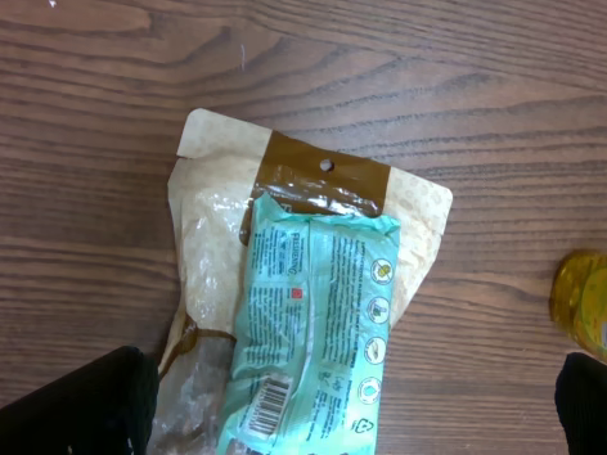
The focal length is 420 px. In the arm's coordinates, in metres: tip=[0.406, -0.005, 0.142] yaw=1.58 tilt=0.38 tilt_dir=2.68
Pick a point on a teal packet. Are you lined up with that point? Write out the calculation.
Teal packet: pixel (311, 325)
Spot straight below the gripper: (309, 268)
Offset right in the image ~ 0.002 m
Offset up in the image ~ -0.028 m
Image right, in the arm's axes = (cos(yaw), sin(yaw)) = (cos(1.58), sin(1.58)) = (-0.009, 1.000)
Image up, in the arm's axes = (-sin(yaw), cos(yaw)) = (-1.000, -0.009)
Move = offset right * image right + offset up * image up = 0.002 * (-0.009, 1.000) + (-0.028) * (-1.000, -0.009) = (0.028, 0.002) m
Target = tip + move = (0.406, -0.005) + (0.028, 0.002) = (0.434, -0.003) m
Distance to move = sqrt(0.028**2 + 0.002**2) = 0.028 m
Lined up (within 0.02 m)? 0.028 >= 0.02, so no
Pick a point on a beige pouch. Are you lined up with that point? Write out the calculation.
Beige pouch: pixel (208, 224)
Spot straight below the gripper: (309, 268)
Offset right in the image ~ -0.048 m
Offset up in the image ~ 0.019 m
Image right, in the arm's axes = (cos(yaw), sin(yaw)) = (cos(1.58), sin(1.58)) = (-0.009, 1.000)
Image up, in the arm's axes = (-sin(yaw), cos(yaw)) = (-1.000, -0.009)
Move = offset right * image right + offset up * image up = -0.048 * (-0.009, 1.000) + 0.019 * (-1.000, -0.009) = (-0.019, -0.048) m
Target = tip + move = (0.406, -0.005) + (-0.019, -0.048) = (0.387, -0.053) m
Distance to move = sqrt((-0.019)**2 + (-0.048)**2) = 0.052 m
Lined up (within 0.02 m)? 0.052 >= 0.02, so no
